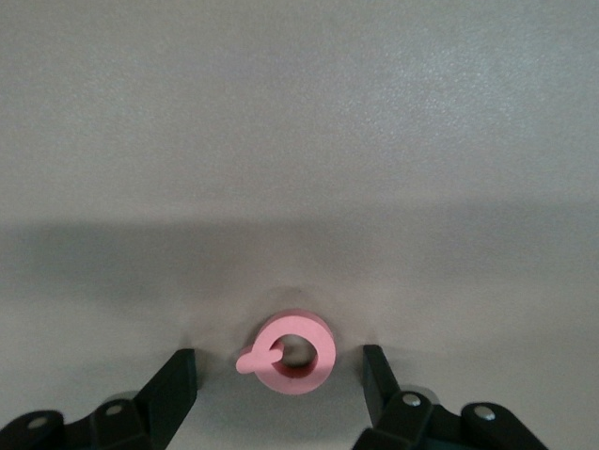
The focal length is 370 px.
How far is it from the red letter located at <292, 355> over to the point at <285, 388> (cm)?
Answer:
~1.3 cm.
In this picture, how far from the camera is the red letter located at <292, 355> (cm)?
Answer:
~14.9 cm.
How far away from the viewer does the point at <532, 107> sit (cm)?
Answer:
~13.6 cm.
